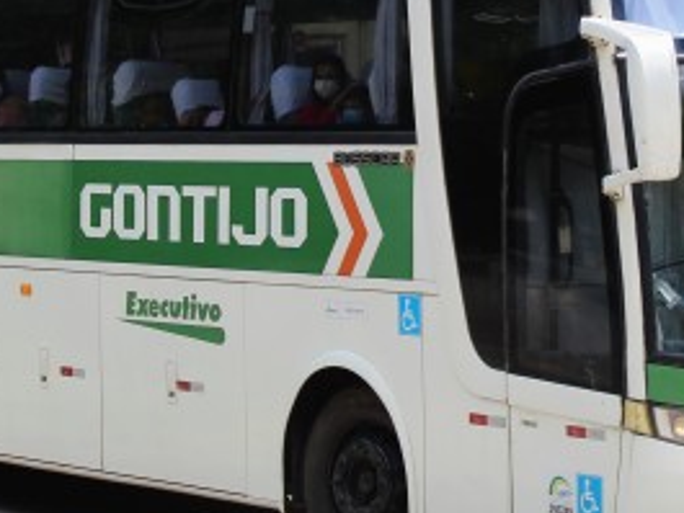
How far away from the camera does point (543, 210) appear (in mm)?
12823

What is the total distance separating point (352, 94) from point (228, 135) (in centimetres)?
107

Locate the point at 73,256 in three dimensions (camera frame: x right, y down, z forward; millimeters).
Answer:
(-1607, 0, 16373)

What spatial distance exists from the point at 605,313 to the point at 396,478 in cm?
192

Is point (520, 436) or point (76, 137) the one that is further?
point (76, 137)

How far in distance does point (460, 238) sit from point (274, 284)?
5.53 ft

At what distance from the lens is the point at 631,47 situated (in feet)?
38.5

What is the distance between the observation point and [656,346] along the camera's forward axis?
12230 millimetres

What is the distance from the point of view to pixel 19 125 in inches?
661

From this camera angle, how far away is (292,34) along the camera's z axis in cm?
1447

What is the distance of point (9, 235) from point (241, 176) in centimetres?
264

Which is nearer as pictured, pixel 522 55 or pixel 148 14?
pixel 522 55

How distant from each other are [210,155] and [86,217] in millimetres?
1455

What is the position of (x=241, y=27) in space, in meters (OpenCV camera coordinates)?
(-0.55, -1.25, 14.86)

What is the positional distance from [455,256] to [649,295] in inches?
54.2

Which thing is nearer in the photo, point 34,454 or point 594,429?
point 594,429

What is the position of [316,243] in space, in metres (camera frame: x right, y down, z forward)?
(-0.14, -0.07, 14.33)

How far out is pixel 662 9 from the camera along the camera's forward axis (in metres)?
12.6

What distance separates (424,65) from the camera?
13.5m

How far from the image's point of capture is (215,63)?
49.4 ft

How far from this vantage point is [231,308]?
15.0m
